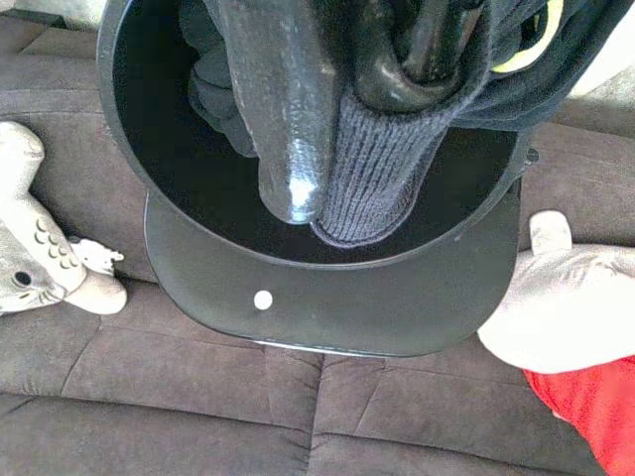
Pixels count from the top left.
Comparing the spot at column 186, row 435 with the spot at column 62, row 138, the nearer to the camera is the spot at column 62, row 138.
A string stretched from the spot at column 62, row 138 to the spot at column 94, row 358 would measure 48.4 centimetres.
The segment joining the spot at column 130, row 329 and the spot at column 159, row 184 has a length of 64.6 centimetres.
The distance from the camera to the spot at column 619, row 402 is 72.9 centimetres.
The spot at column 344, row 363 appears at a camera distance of 88.6 centimetres.
